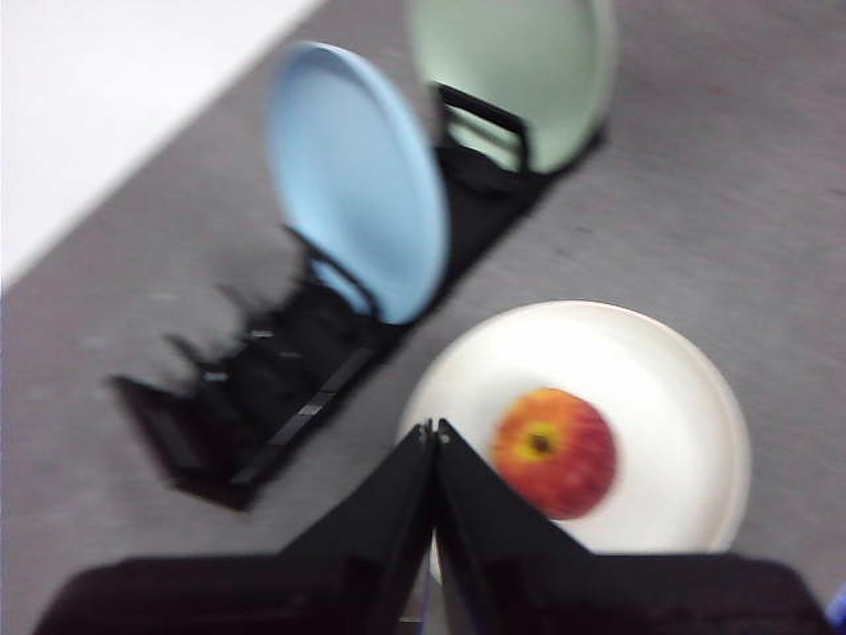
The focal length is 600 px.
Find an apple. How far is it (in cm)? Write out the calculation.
Position in the image: (553, 453)
Edges: (508, 410), (607, 492)
Size in the image = sqrt((607 - 508)^2 + (492 - 410)^2) = 129 px
Physical size ≈ 6.8 cm
Depth = focal length * physical size / size in the image = 600 * 6.8 / 129 = 31.6 cm
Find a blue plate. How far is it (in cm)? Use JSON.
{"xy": [353, 171], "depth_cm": 45.3}
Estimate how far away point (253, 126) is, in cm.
68.7
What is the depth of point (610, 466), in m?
0.326
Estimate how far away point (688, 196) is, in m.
0.448
